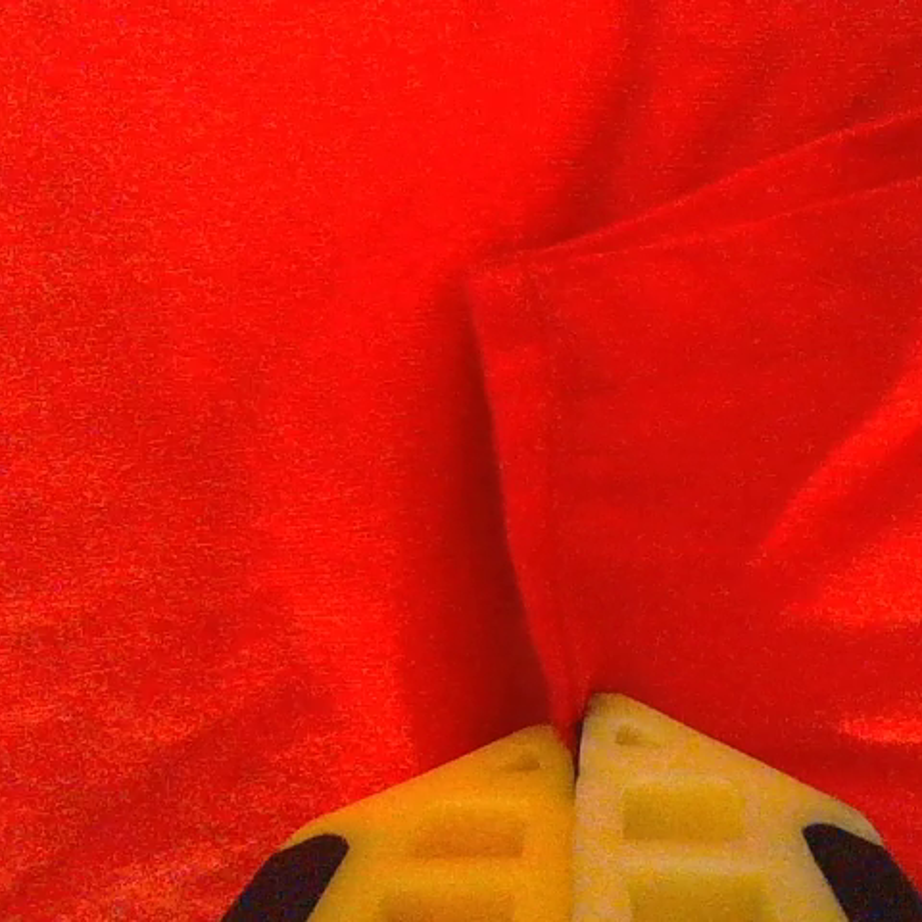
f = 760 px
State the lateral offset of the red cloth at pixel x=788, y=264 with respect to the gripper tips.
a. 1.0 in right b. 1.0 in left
a
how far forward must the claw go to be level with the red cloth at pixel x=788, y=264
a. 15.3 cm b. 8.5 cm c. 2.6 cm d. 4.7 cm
c
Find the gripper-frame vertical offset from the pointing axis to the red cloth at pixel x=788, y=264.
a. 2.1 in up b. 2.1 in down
a
